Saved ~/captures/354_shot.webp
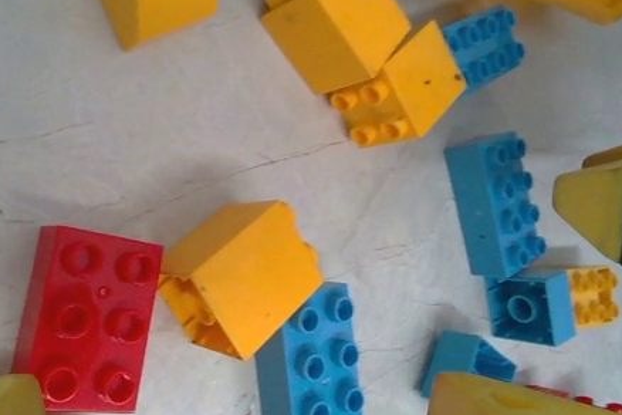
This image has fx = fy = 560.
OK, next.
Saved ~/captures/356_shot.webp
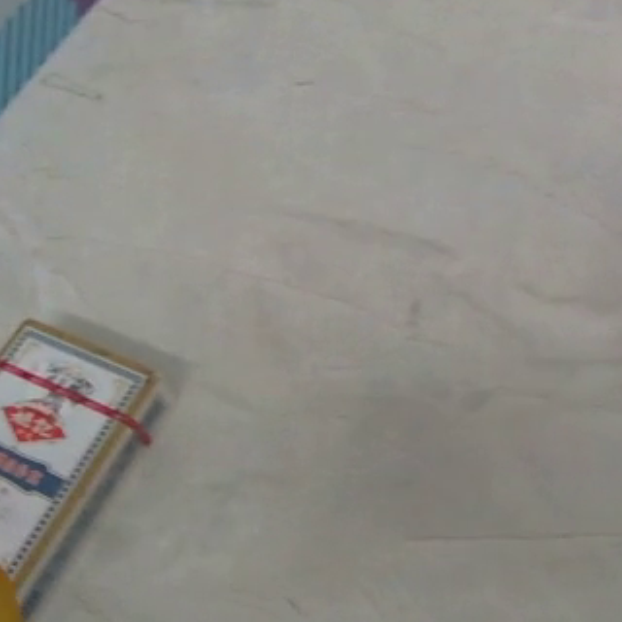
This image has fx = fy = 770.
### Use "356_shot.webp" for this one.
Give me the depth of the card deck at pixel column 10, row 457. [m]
About 0.240 m

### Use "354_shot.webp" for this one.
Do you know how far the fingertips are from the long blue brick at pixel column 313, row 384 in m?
About 0.105 m

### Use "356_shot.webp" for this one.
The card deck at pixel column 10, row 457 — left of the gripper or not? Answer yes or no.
Yes

